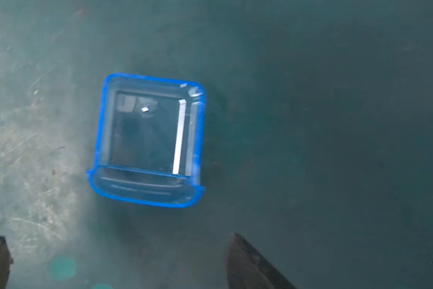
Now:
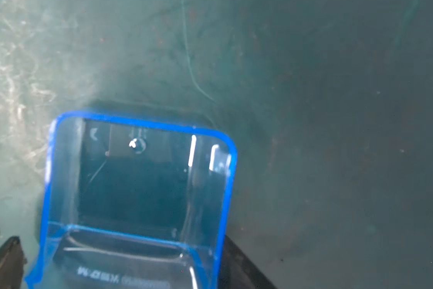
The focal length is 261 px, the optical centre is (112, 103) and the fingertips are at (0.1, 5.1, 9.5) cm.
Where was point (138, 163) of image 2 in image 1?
[148, 121]
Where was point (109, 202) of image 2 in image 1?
[129, 149]
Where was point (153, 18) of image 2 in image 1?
[155, 33]
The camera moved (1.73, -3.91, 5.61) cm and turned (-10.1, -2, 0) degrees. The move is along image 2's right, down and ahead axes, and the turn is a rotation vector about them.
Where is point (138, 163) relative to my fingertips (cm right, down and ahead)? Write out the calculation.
Same point in image 1: (148, 121)
Lens distortion: small
With the camera's turn undone = (148, 121) rotated by (10.1, 2, 0) degrees = (157, 75)
Disparity in y = 75 - 163 = -88 px
Pixels from centre = 75 - 103 = -28 px
Depth = (focal length * move down - pixels from centre * move ahead) / disparity = (261 * (-3.91) - (-28) * 5.61) / (-88) = (-1020.51 - (-157.08)) / (-88) = -863.43 / (-88) = 9.8 cm
Right of the camera ≈ 1.0 cm
Down from the camera ≈ 2.1 cm
Offset = (right, down, depth) - fingertips = (1.0, 2.1, 9.8) - (0.1, 5.1, 9.5) = (0.9, -3.0, 0.3) cm
Between the fingers? no
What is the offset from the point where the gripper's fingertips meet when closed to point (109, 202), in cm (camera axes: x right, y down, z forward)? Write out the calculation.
Same point in image 1: (129, 149)
Lens distortion: small
With the camera's turn undone = (129, 149) rotated by (10.1, 2, 0) degrees = (138, 103)
Disparity in y = 103 - 202 = -99 px
Pixels from centre = 103 - 103 = 0 px
Depth = (focal length * move down - pixels from centre * move ahead) / disparity = (261 * (-3.91) - 0 * 5.61) / (-99) = (-1020.51 - 0) / (-99) = -1020.51 / (-99) = 10.3 cm
Right of the camera ≈ -0.1 cm
Down from the camera ≈ 3.6 cm
Offset = (right, down, depth) - fingertips = (-0.1, 3.6, 10.3) - (0.1, 5.1, 9.5) = (-0.2, -1.5, 0.8) cm
Between the fingers? maybe
